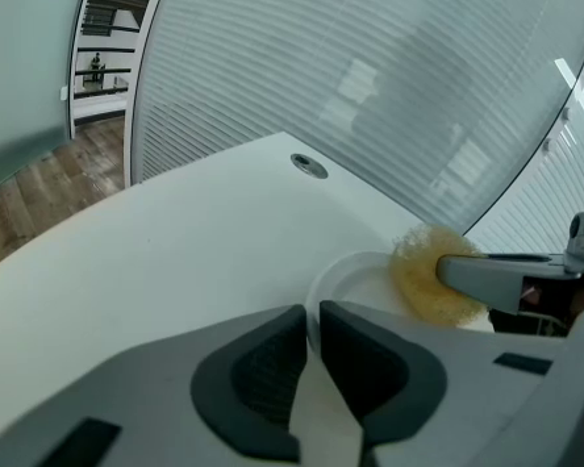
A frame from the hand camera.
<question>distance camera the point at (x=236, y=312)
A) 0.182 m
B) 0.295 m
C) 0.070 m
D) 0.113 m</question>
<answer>D) 0.113 m</answer>
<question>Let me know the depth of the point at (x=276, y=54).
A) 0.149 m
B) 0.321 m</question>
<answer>B) 0.321 m</answer>
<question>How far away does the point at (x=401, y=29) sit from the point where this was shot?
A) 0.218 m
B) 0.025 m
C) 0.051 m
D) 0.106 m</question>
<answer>A) 0.218 m</answer>
